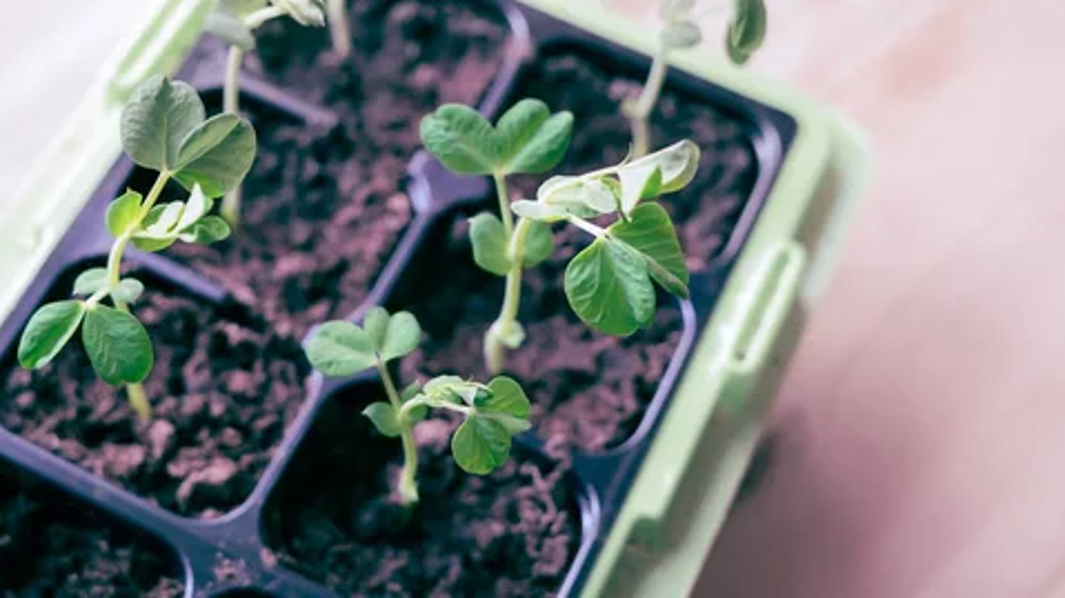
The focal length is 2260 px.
A straight line from the pair of leaves near (612, 187) to the green seedling leaf near (610, 287) would be 0.7 inches long.
The distance from the camera to the green seedling leaf near (610, 287) comes out to 15.0 inches.
The distance from the camera to the pair of leaves near (612, 187) comes out to 15.2 inches.
From the spot at (18, 272) to the spot at (70, 430) it is 1.5 inches.
From the viewpoint of this photo, the spot at (70, 430) is 17.0 inches away.
The z-distance from the camera to the spot at (18, 272) is 17.8 inches.
In this photo, of the spot at (897, 194) and the spot at (710, 299), the more distant one is the spot at (897, 194).
